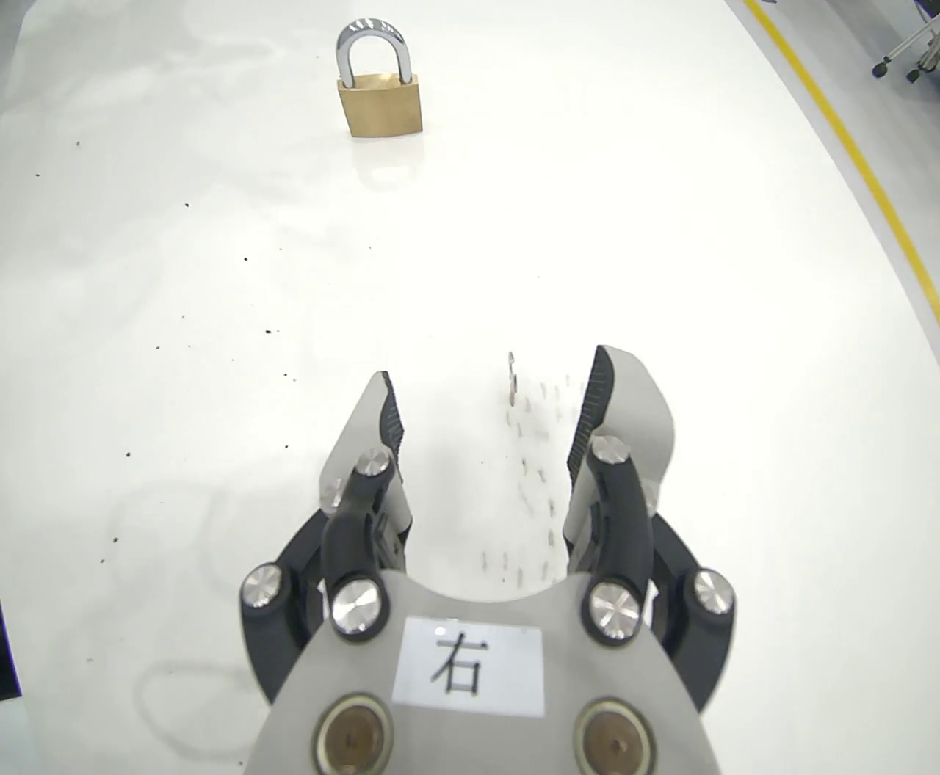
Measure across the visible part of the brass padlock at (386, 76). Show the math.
True size ≈ 4.1 cm
Edges: (337, 81), (413, 74)
Apparent size = √((413 − 337)² + (81 − 74)²) = 76 px
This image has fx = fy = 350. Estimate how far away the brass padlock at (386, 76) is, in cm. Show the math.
Depth = focal length × true size ÷ apparent size = 350 × 4.1 ÷ 76 = 18.9 cm
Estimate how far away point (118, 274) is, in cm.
18.5
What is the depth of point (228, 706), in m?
0.141
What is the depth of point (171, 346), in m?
0.179
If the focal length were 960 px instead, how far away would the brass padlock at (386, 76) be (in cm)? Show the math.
Depth = focal length × true size ÷ apparent size = 960 × 4.1 ÷ 76 = 51.8 cm
